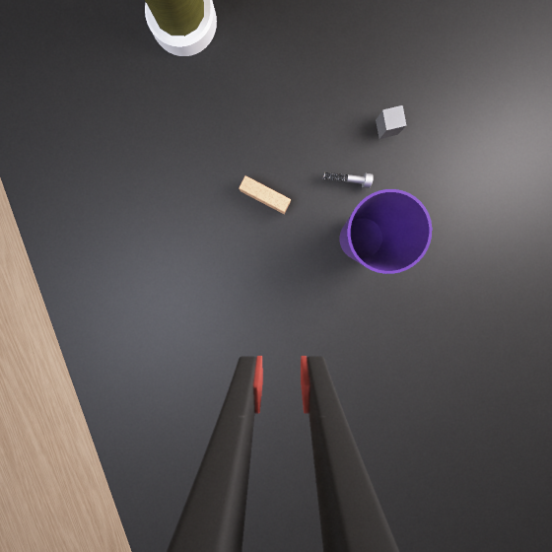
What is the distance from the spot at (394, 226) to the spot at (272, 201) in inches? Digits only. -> 6.4
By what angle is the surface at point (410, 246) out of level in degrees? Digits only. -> 82
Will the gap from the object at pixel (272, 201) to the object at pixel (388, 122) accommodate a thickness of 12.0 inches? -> nope
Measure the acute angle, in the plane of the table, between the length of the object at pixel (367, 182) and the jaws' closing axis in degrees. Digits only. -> 8
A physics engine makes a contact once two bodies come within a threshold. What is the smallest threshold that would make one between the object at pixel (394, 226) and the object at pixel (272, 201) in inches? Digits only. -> 3.1
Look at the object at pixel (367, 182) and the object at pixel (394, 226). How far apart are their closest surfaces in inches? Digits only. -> 1.4
